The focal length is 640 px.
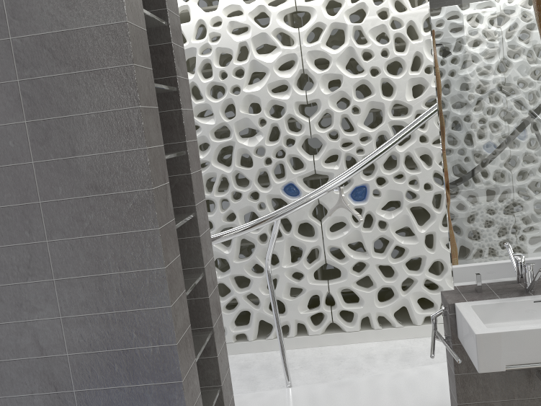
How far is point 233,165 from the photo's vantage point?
506cm

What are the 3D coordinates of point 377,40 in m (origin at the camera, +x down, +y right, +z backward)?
(-1.50, 0.99, -5.93)

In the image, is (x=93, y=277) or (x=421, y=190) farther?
(x=421, y=190)

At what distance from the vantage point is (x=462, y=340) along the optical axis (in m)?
2.54

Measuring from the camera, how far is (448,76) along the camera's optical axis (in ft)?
8.71

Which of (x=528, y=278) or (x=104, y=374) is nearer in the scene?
(x=104, y=374)

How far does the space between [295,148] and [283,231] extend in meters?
0.67

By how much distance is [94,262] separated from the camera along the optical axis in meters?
2.15

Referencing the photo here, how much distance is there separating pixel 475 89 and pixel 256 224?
5.20ft

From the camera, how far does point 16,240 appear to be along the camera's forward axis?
2165 millimetres

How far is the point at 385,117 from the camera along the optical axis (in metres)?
4.91

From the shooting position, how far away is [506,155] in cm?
267

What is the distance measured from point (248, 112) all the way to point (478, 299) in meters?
2.83

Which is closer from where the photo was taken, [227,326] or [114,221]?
[114,221]

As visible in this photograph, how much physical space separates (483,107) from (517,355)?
102 cm

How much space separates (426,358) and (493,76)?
2.63 m

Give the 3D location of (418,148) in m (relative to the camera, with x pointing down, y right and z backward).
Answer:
(-0.42, 1.14, -4.91)

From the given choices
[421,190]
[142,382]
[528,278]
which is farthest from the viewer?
[421,190]

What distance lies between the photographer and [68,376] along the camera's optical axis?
221 cm

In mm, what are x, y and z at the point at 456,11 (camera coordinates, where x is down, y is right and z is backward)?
(-779, 759, -2619)

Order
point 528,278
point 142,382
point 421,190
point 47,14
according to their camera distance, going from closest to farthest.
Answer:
point 47,14, point 142,382, point 528,278, point 421,190

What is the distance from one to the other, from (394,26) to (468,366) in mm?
3991

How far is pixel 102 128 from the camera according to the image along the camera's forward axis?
208cm
